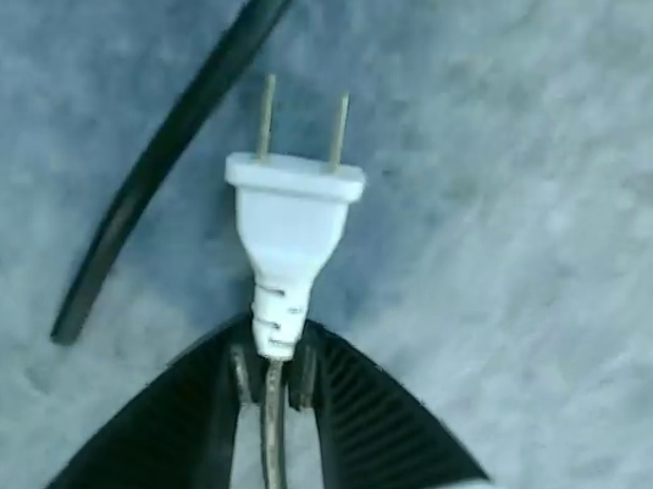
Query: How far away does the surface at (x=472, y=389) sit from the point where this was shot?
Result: I'd say 0.131 meters.
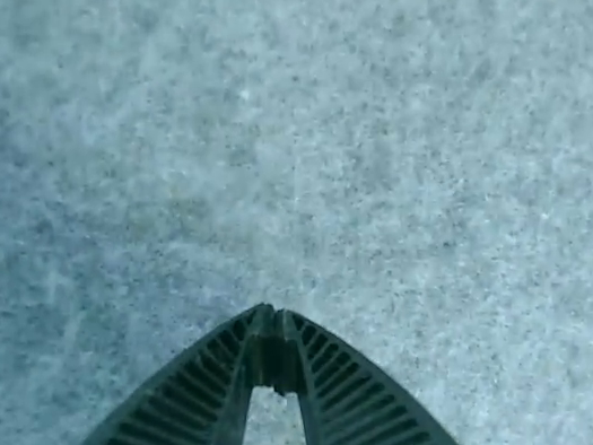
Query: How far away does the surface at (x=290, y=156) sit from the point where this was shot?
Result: I'd say 0.149 meters.
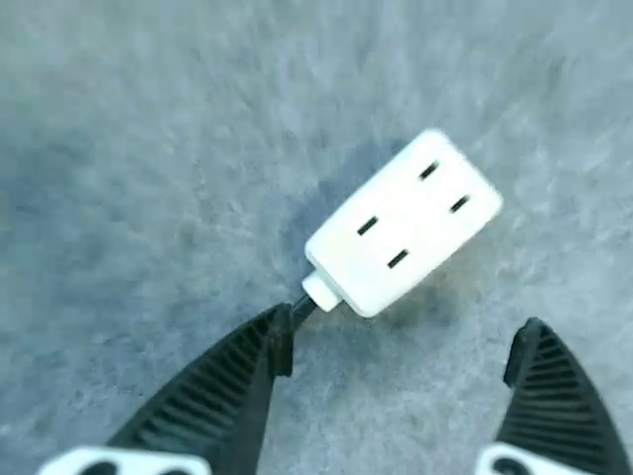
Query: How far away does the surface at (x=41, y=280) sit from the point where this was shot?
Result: I'd say 0.153 meters.
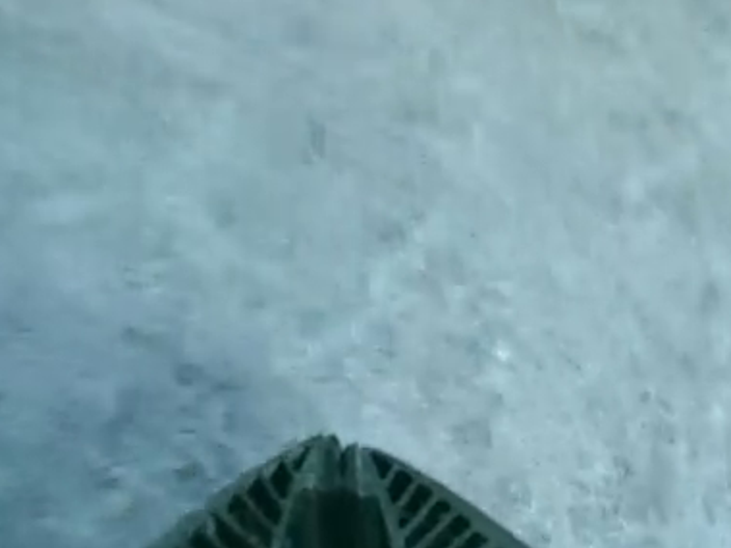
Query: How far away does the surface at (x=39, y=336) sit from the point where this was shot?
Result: I'd say 0.172 meters.
